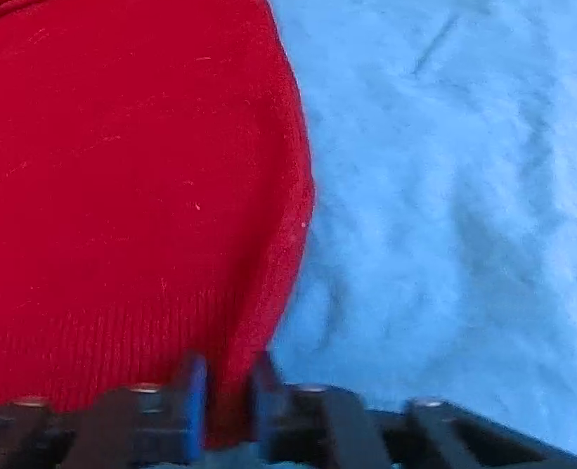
Determine whether the point at (294, 430) is located at a distance greater than 50 millimetres from the camera. Answer yes or no.
yes
Which is at less depth: the point at (161, 108) or the point at (74, 247)?
the point at (74, 247)
please estimate depth for the point at (8, 220)
(in mm)
181 millimetres
which is nearer, the point at (190, 30) or the point at (292, 214)
the point at (292, 214)
Is the point at (417, 153) nearer than 270 millimetres to the camera or not? Answer yes or no.
yes
